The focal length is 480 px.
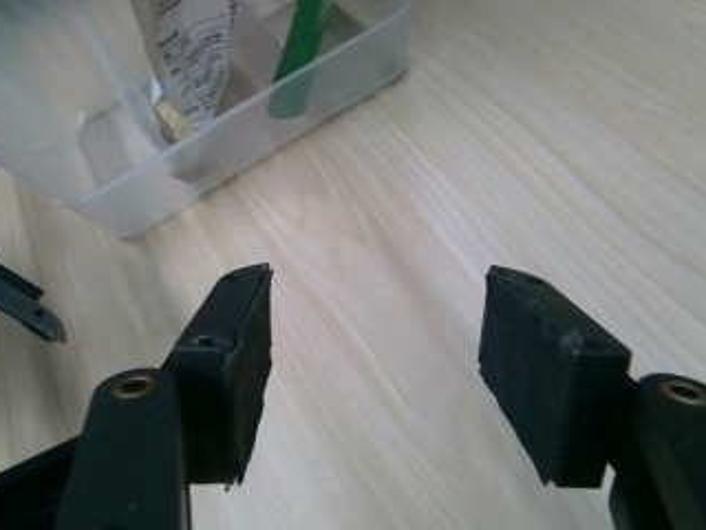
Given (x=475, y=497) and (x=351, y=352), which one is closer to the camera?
(x=475, y=497)

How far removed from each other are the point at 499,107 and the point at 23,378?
0.31 meters

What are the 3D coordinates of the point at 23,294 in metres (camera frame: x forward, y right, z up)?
(0.186, -0.133, -0.012)

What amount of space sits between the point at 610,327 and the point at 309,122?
192 millimetres

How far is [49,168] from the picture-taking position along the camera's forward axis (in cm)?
26.8

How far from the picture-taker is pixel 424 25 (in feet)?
1.07

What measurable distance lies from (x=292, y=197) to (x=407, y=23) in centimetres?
11.5

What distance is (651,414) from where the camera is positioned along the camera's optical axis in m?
0.07

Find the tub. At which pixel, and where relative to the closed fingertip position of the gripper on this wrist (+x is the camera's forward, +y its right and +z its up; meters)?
(82, 166), offset (0.200, -0.185, 0.073)

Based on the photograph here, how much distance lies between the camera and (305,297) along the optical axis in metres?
0.24

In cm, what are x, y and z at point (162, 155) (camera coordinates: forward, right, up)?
(23.6, -9.6, 5.5)

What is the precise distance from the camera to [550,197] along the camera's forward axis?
24.9cm

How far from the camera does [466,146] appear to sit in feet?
0.89

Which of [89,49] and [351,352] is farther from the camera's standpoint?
[89,49]

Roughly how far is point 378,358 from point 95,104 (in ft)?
0.89

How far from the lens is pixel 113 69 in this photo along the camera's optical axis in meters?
0.32

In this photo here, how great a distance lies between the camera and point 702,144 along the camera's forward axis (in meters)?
0.25

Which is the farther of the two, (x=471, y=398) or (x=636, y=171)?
(x=636, y=171)
